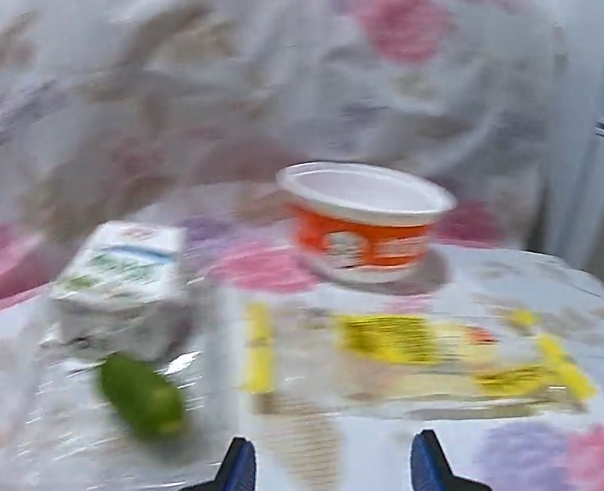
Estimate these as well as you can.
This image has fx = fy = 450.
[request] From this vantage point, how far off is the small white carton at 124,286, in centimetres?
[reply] about 26.4 cm
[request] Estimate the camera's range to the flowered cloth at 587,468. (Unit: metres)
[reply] about 0.192 m
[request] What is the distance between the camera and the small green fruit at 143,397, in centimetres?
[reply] about 18.4 cm
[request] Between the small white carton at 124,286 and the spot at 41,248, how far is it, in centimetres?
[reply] about 14.9 cm
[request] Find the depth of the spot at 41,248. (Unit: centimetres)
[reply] about 34.9 cm
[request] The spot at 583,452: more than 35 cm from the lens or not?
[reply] nope
